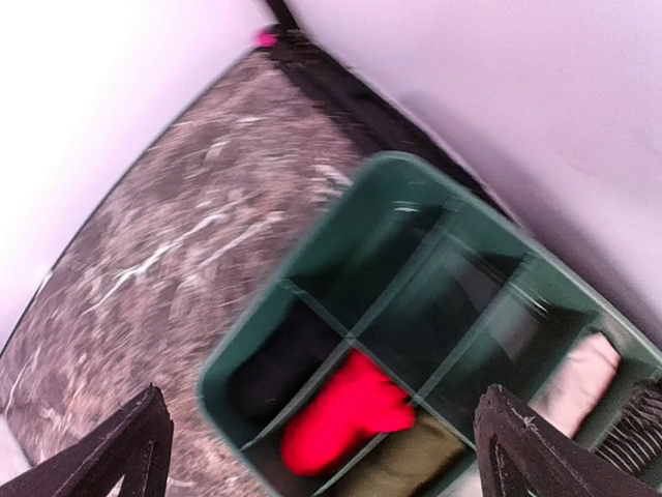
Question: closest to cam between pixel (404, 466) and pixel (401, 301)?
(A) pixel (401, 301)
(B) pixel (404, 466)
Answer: (B)

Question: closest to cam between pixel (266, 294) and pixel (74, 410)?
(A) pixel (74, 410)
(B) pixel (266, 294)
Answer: (B)

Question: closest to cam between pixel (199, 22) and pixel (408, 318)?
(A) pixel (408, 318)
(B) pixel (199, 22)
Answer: (A)

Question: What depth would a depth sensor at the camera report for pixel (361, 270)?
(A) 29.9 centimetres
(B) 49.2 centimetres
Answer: (A)

